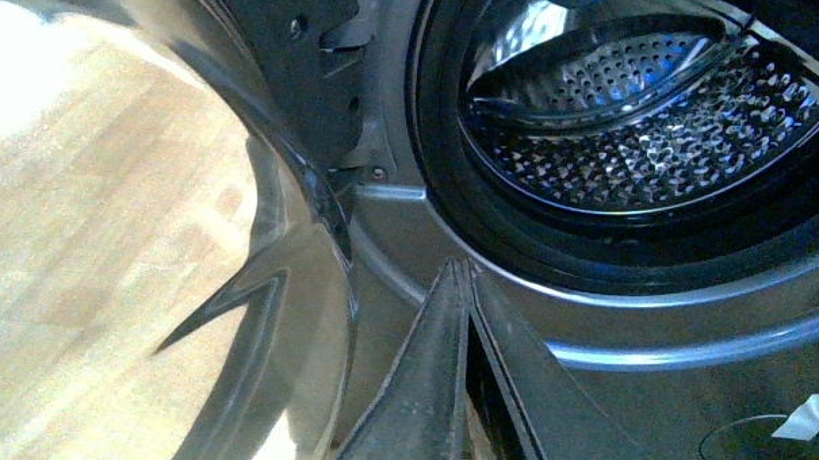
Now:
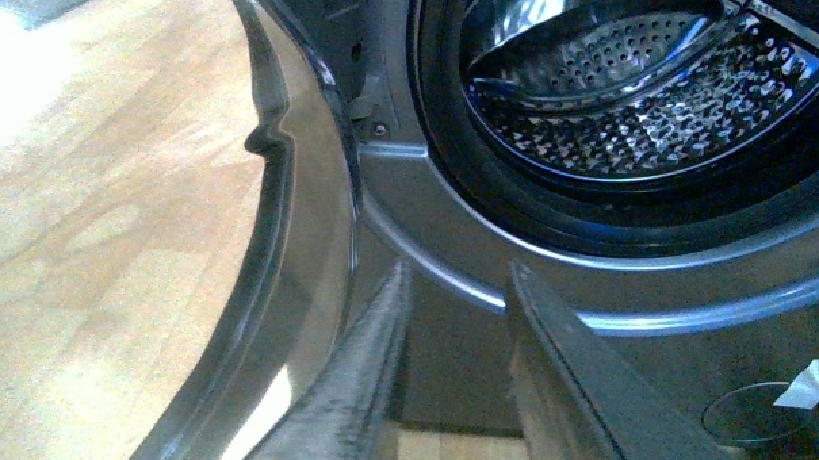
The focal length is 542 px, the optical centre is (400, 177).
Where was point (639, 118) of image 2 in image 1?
[639, 138]
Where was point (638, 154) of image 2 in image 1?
[637, 177]
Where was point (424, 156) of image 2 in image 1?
[422, 198]
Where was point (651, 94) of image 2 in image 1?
[651, 113]
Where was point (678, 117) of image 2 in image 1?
[679, 139]
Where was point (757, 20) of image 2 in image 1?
[758, 43]
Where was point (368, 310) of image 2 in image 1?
on the gripper
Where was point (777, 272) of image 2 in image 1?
[777, 310]
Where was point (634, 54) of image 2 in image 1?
[634, 74]
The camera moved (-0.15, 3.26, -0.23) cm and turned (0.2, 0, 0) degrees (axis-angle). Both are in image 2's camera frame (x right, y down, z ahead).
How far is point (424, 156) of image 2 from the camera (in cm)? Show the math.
Match in image 1: (422, 198)
Lens distortion: small
Corrected for the turn = (422, 198) rotated by (-0.2, 0, 0) degrees = (422, 200)
Parallax in y = 200 - 156 = 44 px
Pixels from centre = 200 - 177 = 23 px
Depth = (focal length * move down - pixels from centre * move ahead) / parallax = (542 * 3.26 - 23 * (-0.23)) / 44 = (1766.92 - (-5.29)) / 44 = 1772.21 / 44 = 40.3 cm
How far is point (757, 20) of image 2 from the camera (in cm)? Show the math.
Match in image 1: (758, 43)
Lens distortion: small
Corrected for the turn = (758, 43) rotated by (-0.2, 0, 0) degrees = (758, 45)
Parallax in y = 45 - 20 = 25 px
Pixels from centre = 45 - 177 = -132 px
Depth = (focal length * move down - pixels from centre * move ahead) / parallax = (542 * 3.26 - (-132) * (-0.23)) / 25 = (1766.92 - 30.36) / 25 = 1736.56 / 25 = 69.5 cm
